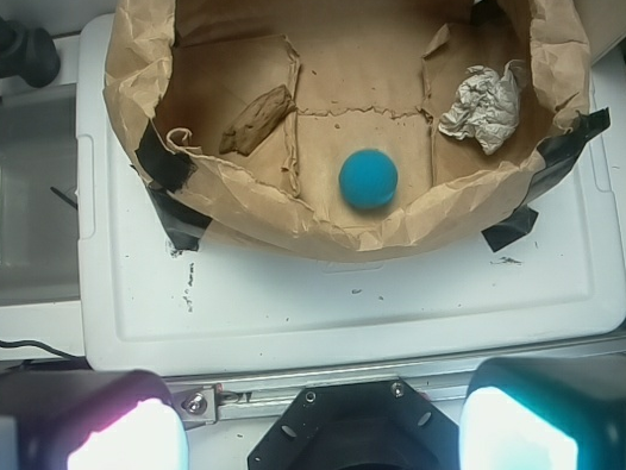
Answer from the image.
What is the distance between the camera and the spot at 599,311 in m? Format: JSON
Answer: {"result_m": 0.285}
What is the distance between the camera and the floor near 356,67 in m? Format: JSON
Answer: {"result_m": 0.310}
What is the distance between the camera and the spot at 240,162 in m? Format: JSON
Answer: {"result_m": 0.296}
What is the distance between the camera and the spot at 298,293 in m? Format: JSON
Answer: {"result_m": 0.287}
What is the distance between the camera and the spot at 406,144 in m? Format: JSON
Answer: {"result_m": 0.301}
What is the distance between the camera and the spot at 245,436 in m? Format: JSON
Answer: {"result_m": 0.272}
From this vantage point, how far off is the spot at 201,107 in m? Format: JSON
Answer: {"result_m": 0.302}
Give me the depth of the spot at 279,154. (in m) Format: JSON
Answer: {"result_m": 0.296}
